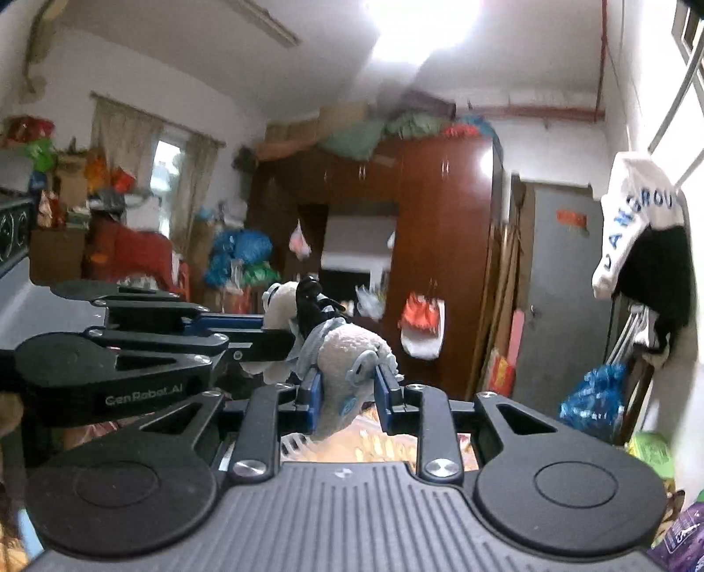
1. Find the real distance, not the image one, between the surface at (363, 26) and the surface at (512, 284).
103.6 in
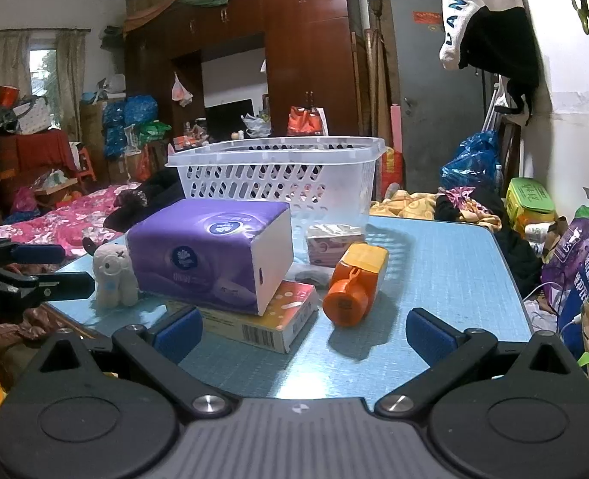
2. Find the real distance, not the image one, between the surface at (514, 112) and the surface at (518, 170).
14.9 in
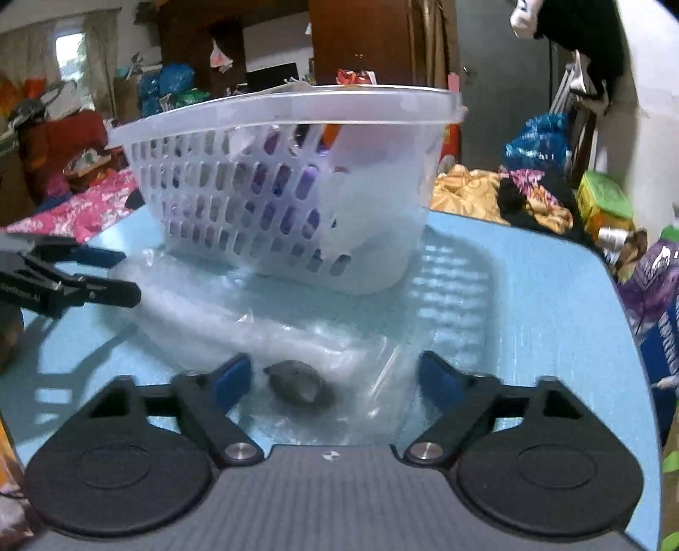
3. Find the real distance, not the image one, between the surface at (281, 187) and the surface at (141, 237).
9.5 in
